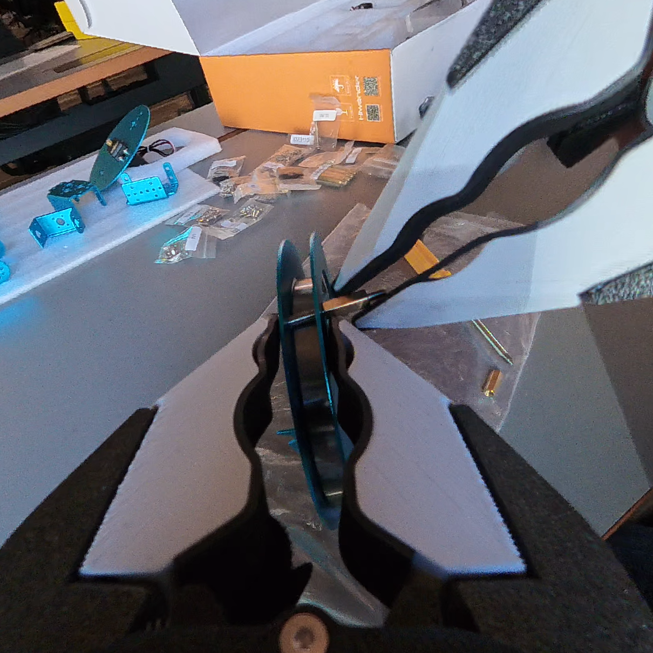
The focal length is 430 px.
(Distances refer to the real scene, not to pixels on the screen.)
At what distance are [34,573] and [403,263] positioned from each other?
0.975ft

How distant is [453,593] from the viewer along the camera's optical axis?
0.195 ft

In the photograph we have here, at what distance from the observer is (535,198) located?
0.367 metres

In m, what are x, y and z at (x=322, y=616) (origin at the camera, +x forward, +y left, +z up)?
(0.052, 0.001, -0.037)

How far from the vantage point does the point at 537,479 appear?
0.077m

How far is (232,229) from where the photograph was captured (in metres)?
0.415

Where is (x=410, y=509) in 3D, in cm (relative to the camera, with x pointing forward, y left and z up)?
(7.0, -1.4, -3.0)

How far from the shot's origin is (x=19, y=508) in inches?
9.18

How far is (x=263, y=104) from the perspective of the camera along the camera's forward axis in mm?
559

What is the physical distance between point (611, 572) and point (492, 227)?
31.7 cm

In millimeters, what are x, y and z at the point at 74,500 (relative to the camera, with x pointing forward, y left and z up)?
(69, 42, -29)

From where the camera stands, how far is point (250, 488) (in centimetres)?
7.3

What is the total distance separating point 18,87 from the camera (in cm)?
110.5

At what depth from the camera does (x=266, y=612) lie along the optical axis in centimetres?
17.6
